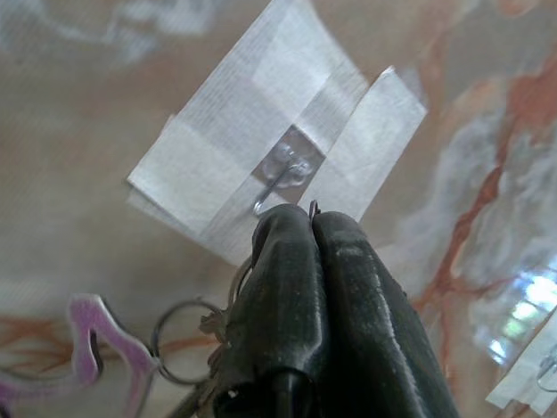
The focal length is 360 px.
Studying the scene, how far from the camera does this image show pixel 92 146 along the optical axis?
105 millimetres

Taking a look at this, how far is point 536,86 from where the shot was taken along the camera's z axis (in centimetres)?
18.2

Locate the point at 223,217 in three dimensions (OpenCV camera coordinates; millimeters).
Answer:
(-21, 3, 132)

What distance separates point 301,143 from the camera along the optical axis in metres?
0.135

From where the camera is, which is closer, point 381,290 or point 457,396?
point 381,290

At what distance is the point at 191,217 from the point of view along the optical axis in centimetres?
12.6

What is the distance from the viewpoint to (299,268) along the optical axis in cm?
6.4

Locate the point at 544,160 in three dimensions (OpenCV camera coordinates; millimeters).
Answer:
(157, -28, 209)

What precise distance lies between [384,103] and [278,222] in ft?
0.282

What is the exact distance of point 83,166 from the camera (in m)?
0.106

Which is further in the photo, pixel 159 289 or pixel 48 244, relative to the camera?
pixel 159 289

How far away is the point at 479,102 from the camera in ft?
0.553

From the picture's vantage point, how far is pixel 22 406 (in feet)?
0.402

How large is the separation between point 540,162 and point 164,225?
0.700 ft

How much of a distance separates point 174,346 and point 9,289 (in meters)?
0.059

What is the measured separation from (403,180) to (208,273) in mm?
97
